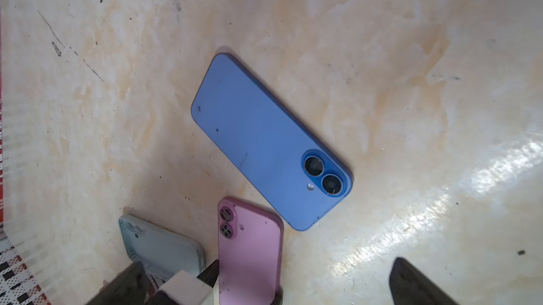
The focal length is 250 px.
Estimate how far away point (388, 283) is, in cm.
18.9
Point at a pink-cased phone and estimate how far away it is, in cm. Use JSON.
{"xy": [249, 226], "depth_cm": 23.4}
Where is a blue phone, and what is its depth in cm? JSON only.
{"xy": [301, 177], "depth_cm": 19.3}
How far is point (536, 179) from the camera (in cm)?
13.2
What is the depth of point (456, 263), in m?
0.162
